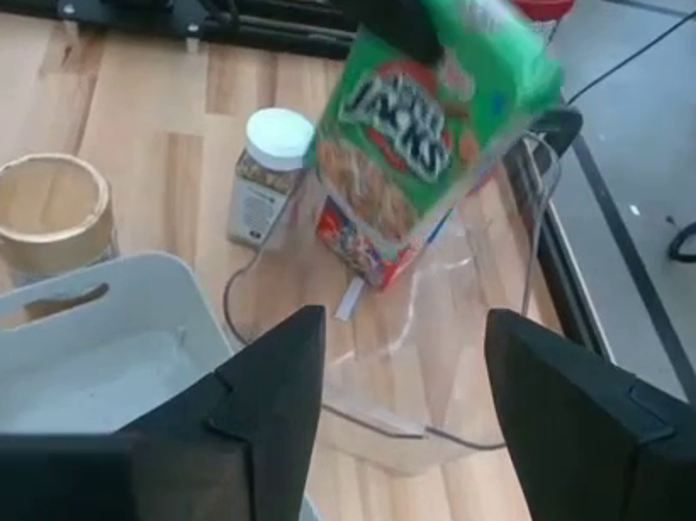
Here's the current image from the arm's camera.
With the gripper as reference, the tan-lidded can @ (x=48, y=197) sits to the left.
In the gripper's forward direction, the gap from the tips to the tan-lidded can @ (x=48, y=197) measures 6.8in.
